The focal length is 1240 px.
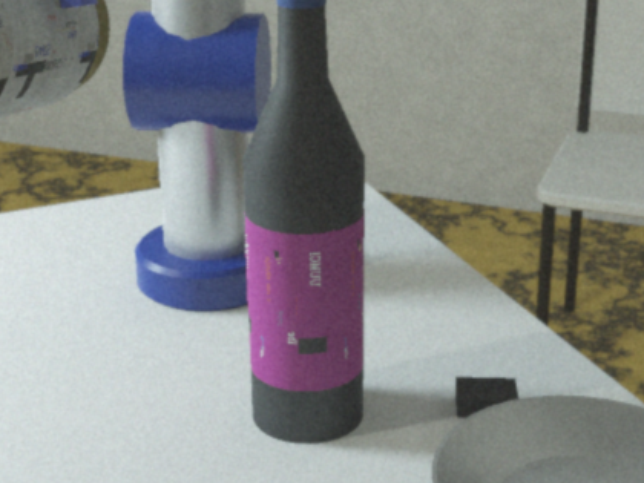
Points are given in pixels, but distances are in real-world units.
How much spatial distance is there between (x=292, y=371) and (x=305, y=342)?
0.023 m

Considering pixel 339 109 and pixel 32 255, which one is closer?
pixel 339 109

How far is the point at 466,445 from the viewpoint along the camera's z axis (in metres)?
0.781

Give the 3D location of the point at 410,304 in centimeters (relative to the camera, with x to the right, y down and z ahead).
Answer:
(7.1, 5.0, 99.7)

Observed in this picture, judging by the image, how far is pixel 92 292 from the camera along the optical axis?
3.353 feet

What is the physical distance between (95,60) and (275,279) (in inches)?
10.36

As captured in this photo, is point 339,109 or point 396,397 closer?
point 339,109

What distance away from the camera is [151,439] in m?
0.825

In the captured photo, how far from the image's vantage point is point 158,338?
950 mm

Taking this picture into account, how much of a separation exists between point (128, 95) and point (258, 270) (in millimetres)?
224

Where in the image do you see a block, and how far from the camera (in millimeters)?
(482, 393), 844 millimeters

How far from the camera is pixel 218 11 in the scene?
923mm

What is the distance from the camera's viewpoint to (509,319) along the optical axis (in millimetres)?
971

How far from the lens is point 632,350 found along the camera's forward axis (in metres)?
2.842

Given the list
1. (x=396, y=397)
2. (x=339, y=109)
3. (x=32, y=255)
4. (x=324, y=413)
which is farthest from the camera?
(x=32, y=255)

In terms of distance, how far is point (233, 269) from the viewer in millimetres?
979

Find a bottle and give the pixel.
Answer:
[305, 236]

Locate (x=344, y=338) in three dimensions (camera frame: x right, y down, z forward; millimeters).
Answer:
(14, 62, 795)

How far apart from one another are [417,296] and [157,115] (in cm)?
25.6
